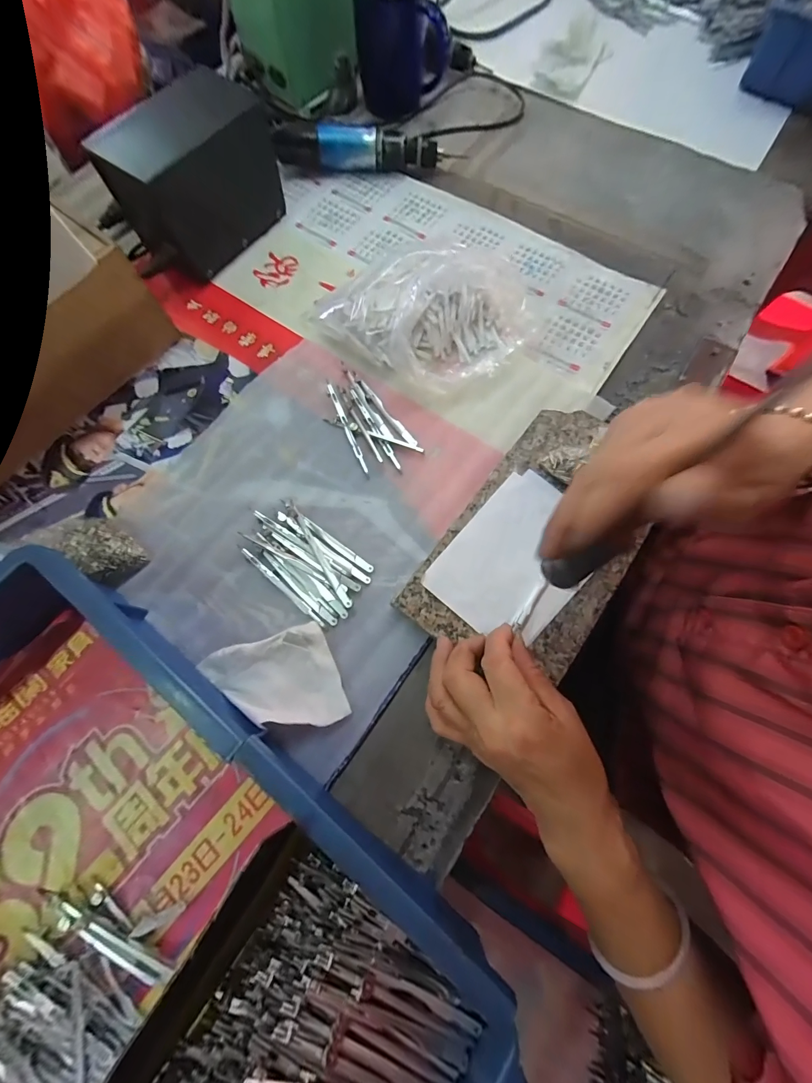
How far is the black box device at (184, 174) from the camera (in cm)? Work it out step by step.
Edge pixels: (151, 95), (248, 247)
Real size ≈ 19.8 cm
Size in the image = √((248 − 151)² + (247 − 95)²) = 180 px
Focal length ≈ 380 px
Distance = focal length × real size / size in the image = 380 × 19.8 / 180 = 41.8 cm
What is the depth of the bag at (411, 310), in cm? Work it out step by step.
Edge pixels: (313, 319), (536, 319)
Real size ≈ 23.2 cm
Size in the image = 536 − 313 = 223 px
Distance = focal length × real size / size in the image = 380 × 23.2 / 223 = 39.5 cm
